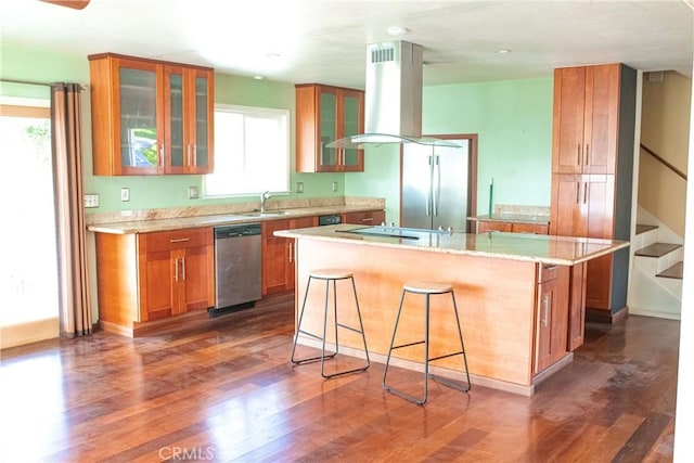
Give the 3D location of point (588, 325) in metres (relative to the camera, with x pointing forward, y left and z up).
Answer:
(5.89, -2.22, -0.87)

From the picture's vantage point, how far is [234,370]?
4535mm

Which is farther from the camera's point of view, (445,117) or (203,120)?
(445,117)

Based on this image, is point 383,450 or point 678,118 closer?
point 383,450

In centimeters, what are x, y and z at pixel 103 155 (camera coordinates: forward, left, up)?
(545, 207, 65)

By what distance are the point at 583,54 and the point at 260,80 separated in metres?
3.42

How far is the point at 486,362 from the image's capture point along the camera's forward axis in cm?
426

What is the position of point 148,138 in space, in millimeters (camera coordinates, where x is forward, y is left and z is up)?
(5633, 1752, 821)

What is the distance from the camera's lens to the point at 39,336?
5242 millimetres

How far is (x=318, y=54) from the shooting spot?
5418mm

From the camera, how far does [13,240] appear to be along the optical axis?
5156 millimetres

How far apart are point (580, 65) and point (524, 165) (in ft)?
4.49

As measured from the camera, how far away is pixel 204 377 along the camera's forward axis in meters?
4.37

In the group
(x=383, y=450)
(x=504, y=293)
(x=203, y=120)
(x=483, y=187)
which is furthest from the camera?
(x=483, y=187)

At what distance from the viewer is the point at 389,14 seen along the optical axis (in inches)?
155

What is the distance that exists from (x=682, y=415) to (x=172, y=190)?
5.25 metres

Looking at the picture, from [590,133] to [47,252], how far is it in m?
4.88

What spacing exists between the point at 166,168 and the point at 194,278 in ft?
3.36

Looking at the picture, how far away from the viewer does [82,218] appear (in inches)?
211

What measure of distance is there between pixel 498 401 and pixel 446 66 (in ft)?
10.7

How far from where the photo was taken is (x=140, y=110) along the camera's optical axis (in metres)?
5.56

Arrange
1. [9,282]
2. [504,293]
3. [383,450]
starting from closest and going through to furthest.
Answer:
1. [383,450]
2. [504,293]
3. [9,282]
